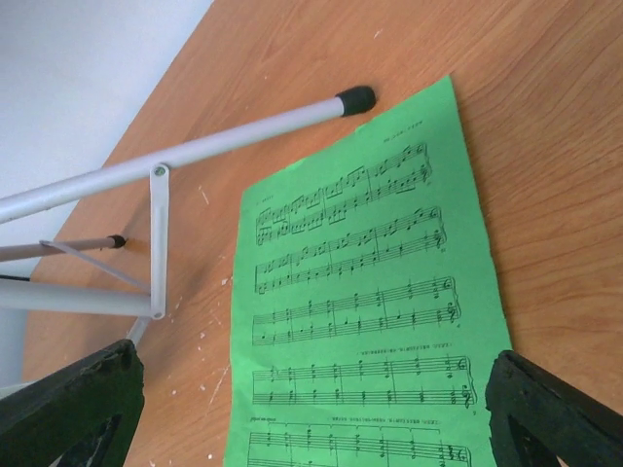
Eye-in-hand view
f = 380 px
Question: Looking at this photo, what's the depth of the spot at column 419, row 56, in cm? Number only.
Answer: 26.3

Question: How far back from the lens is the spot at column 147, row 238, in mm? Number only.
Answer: 480

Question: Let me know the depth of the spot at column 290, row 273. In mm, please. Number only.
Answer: 298

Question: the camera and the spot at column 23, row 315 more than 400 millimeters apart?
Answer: yep

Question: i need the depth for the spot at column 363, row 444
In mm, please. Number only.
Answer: 225

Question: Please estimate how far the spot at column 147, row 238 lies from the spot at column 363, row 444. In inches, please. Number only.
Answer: 14.5

